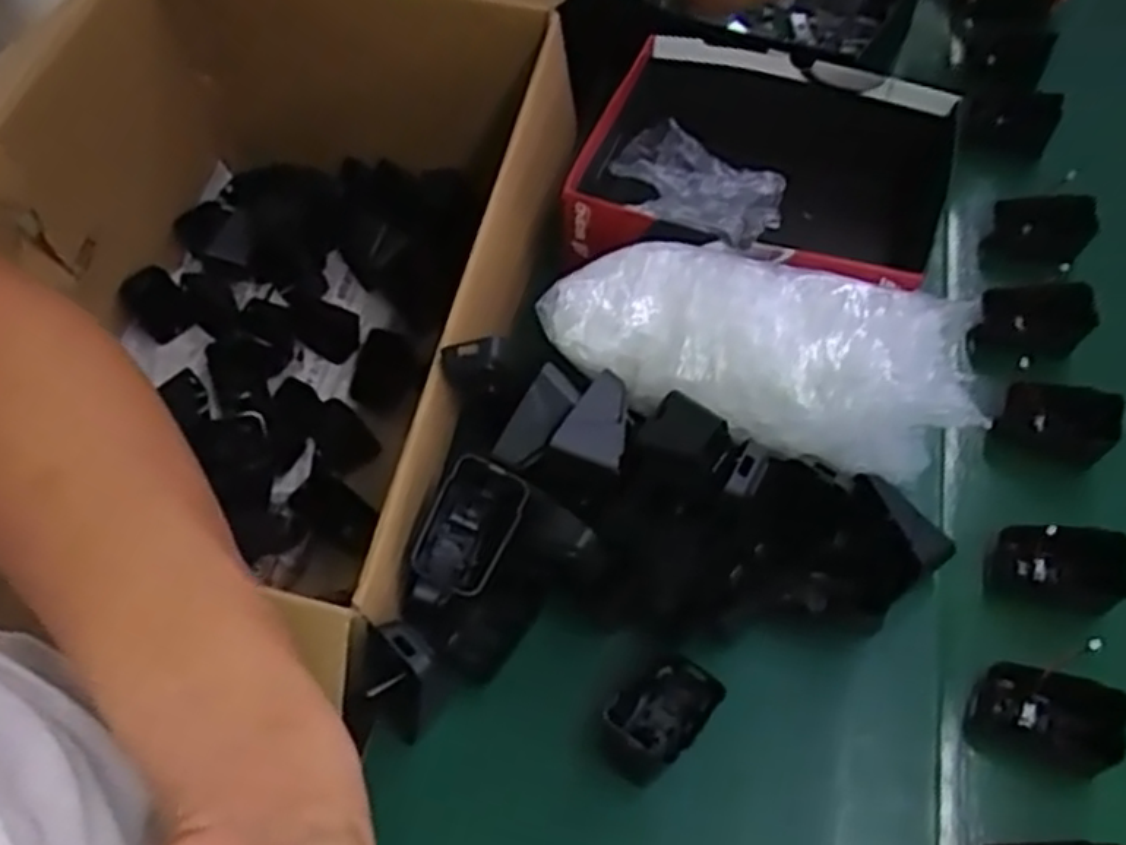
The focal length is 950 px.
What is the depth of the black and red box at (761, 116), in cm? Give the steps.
Opposite edges: (577, 153), (948, 191)
Real size: about 27.3 cm
Size in the image = sqrt((948 - 577)^2 + (191 - 153)^2) = 373 px
Depth = focal length * real size / size in the image = 950 * 27.3 / 373 = 69.5 cm
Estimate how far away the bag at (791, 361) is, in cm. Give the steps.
Opposite edges: (539, 319), (989, 421)
Real size: about 27.8 cm
Size in the image = sqrt((989 - 539)^2 + (421 - 319)^2) = 461 px
Depth = focal length * real size / size in the image = 950 * 27.8 / 461 = 57.3 cm
